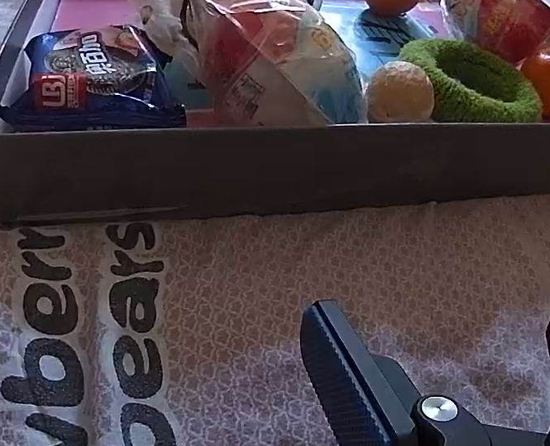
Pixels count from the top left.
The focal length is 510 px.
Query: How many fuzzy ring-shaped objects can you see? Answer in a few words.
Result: Just one.
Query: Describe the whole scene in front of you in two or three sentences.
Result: A dark-sided tray or box sits across the top of the view, holding packets in shiny wrappers, a small pale ball, a fuzzy ring and some round orange-red items. Below it is a patterned cloth with large dark lettering running sideways on the left. Part of my black gripper reaches in from the lower right.
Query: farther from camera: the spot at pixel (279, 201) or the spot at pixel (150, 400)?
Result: the spot at pixel (279, 201)
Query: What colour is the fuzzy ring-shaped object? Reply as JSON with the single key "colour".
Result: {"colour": "green"}
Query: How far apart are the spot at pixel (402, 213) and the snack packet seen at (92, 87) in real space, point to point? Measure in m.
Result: 0.122m
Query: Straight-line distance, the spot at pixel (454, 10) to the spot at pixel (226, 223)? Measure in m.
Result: 0.192m
